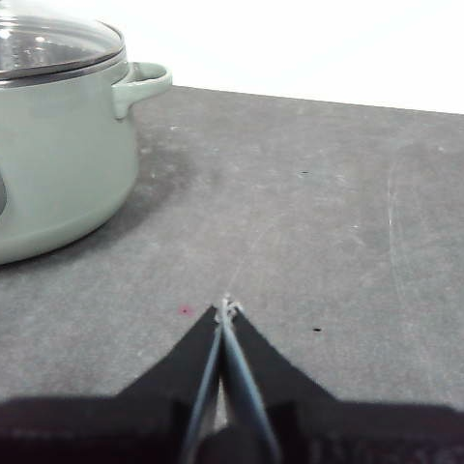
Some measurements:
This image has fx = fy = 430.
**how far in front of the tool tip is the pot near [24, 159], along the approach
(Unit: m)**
0.158m

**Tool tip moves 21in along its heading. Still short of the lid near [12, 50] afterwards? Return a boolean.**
false

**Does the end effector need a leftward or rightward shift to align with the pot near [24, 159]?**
left

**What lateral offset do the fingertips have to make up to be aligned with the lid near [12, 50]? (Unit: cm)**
19.5cm to the left

